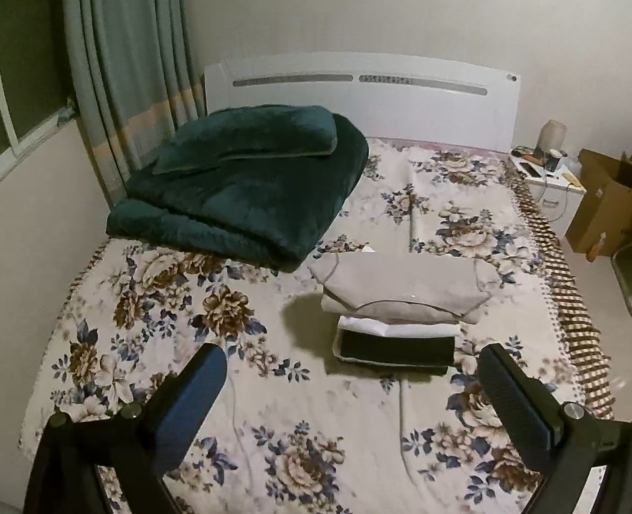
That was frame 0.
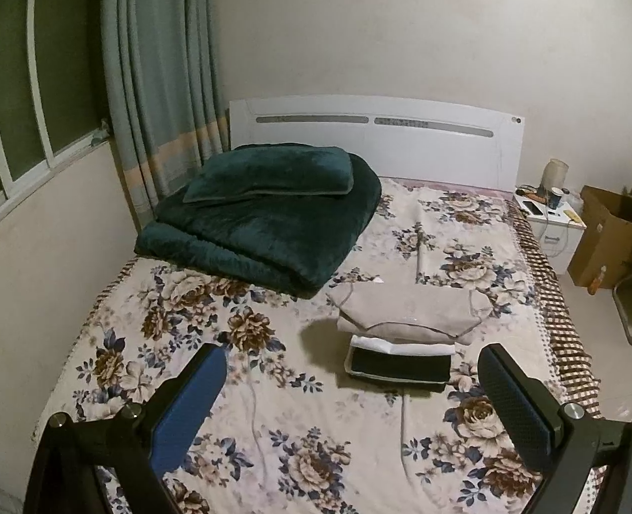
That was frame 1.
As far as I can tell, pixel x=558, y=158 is 1.341 meters from the camera.
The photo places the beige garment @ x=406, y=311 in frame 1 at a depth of 0.621 meters.
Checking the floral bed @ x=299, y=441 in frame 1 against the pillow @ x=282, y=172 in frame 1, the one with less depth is the floral bed.
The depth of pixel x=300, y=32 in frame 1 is 1.332 meters.
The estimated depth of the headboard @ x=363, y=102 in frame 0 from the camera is 1.409 meters.
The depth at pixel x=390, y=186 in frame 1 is 1.515 meters.
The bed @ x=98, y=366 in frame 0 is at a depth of 0.634 meters.
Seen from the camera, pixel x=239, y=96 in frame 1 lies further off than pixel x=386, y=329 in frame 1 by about 1.033 meters.
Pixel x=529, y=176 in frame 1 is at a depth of 1.477 meters.
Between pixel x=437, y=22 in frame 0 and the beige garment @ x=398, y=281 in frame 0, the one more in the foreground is the beige garment @ x=398, y=281 in frame 0.
